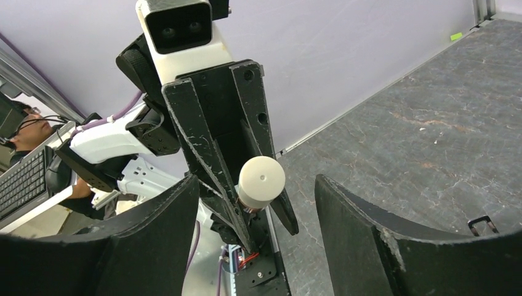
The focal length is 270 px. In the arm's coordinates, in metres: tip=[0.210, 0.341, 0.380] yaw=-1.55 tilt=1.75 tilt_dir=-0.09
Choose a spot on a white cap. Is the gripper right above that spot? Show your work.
White cap: pixel (261, 177)
Going straight down, the gripper lands at: (286, 211)
Offset right in the picture: about 0.008 m, after correcting for the viewing angle (in raw pixels, the point is left of the landing spot)
Offset up in the picture: about -0.010 m, after correcting for the viewing angle (in raw pixels, the point is above the landing spot)
Picture right, in the arm's axes = (cos(yaw), sin(yaw)) = (cos(-1.55), sin(-1.55)) = (0.021, -1.000)
Picture up, in the arm's axes = (-sin(yaw), cos(yaw)) = (1.000, 0.021)
Move = offset right * picture right + offset up * picture up = 0.008 * (0.021, -1.000) + (-0.010) * (1.000, 0.021) = (-0.010, -0.008) m
New position = tip + move = (0.210, 0.341) + (-0.010, -0.008) = (0.200, 0.333) m
Length of the move = sqrt((-0.010)^2 + (-0.008)^2) = 0.013 m
Lined up (within 0.02 m)? 0.013 < 0.02, so yes
